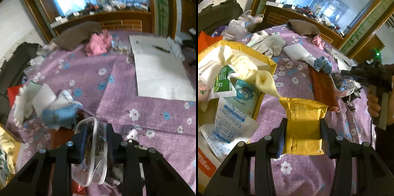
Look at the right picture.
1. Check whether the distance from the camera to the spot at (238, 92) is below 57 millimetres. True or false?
False
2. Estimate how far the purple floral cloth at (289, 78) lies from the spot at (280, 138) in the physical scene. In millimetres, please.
188 millimetres
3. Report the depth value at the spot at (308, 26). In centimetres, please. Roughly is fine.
45 centimetres
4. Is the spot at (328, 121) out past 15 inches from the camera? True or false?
False
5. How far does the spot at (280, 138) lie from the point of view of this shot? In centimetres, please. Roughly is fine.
8 centimetres
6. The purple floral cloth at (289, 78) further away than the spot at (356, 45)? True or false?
False
